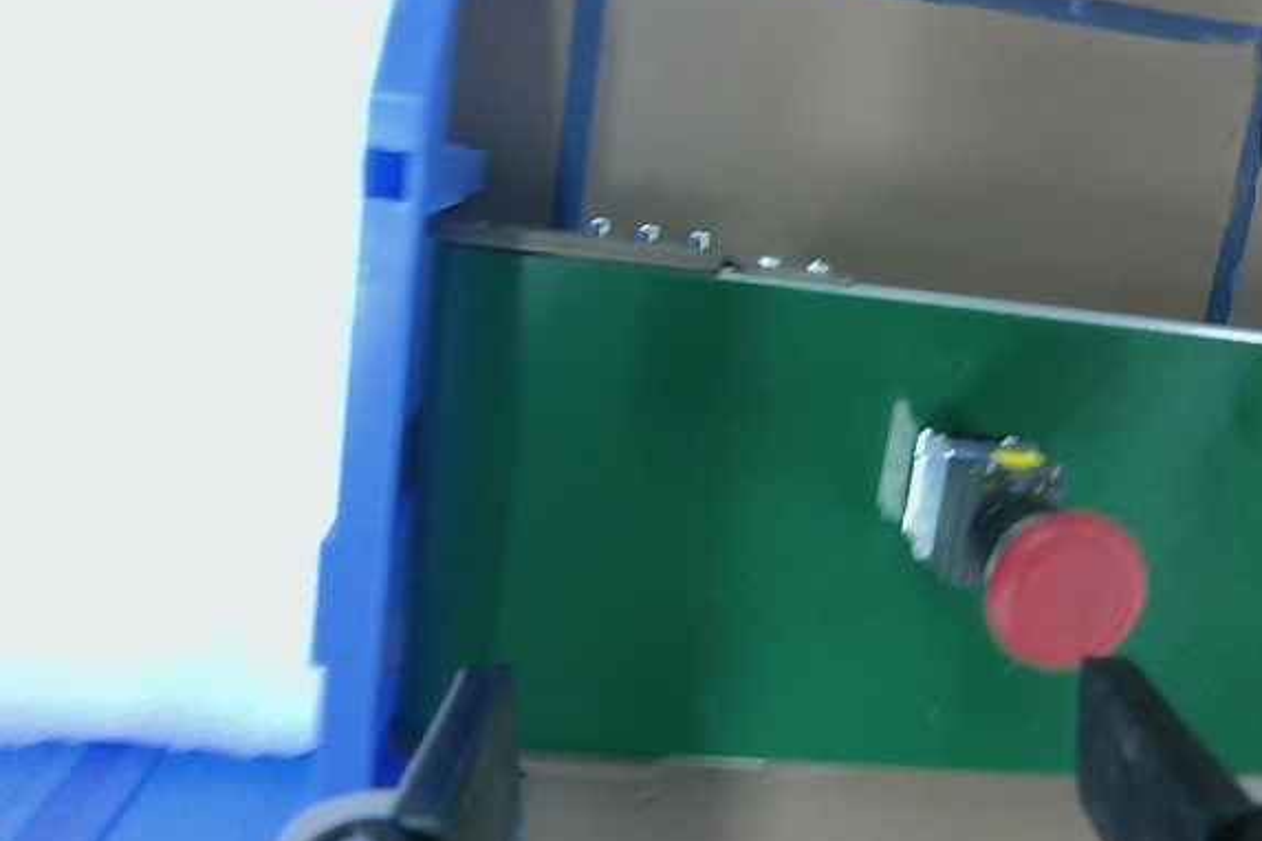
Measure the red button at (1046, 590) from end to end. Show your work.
Physical size ≈ 3.9 cm
Endpoints: (985, 590), (1146, 590)
Apparent size = 1146 - 985 = 161 px
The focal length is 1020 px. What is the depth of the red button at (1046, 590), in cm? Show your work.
Distance from the camera = focal length * physical size / apparent size = 1020 * 3.9 / 161 = 24.7 cm
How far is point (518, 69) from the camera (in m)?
0.338
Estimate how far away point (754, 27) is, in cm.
34.5
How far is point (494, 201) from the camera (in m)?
0.345
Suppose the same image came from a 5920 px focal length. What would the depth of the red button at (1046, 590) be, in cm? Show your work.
Distance from the camera = focal length * physical size / apparent size = 5920 * 3.9 / 161 = 143.4 cm
